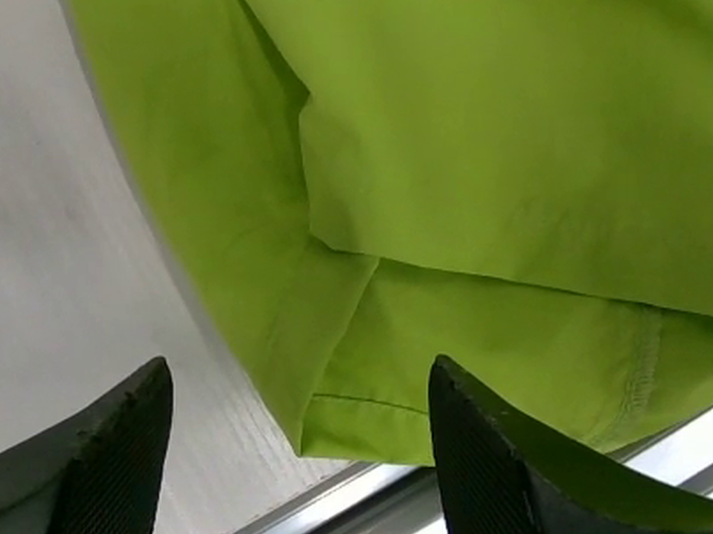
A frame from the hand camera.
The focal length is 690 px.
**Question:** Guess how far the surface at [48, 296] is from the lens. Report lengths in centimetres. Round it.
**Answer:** Roughly 17 cm from the viewpoint.

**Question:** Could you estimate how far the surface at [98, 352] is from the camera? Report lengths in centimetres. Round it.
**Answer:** The surface at [98, 352] sits about 18 cm away.

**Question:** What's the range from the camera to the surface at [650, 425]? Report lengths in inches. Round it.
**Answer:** Estimated at 7 in.

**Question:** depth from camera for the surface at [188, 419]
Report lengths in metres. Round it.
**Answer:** It's 0.19 m away.

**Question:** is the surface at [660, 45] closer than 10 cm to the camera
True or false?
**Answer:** false

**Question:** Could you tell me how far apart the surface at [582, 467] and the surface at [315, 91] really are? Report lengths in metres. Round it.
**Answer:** About 0.10 m, straight-line.

